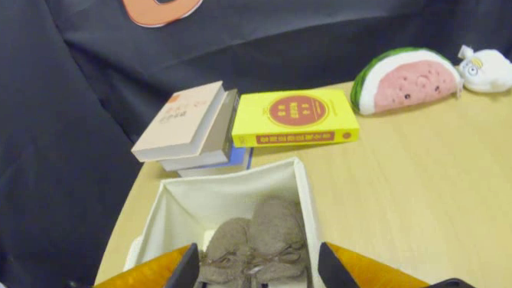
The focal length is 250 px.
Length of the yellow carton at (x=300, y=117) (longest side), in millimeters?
I'd guess 260 millimeters.
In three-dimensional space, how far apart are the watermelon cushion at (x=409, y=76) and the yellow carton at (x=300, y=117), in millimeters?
Roughly 280 millimeters in a straight line.
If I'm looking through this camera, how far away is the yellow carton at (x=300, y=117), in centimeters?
It's about 51.8 centimeters away.
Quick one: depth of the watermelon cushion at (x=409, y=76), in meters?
The camera is 0.478 meters from the watermelon cushion at (x=409, y=76).
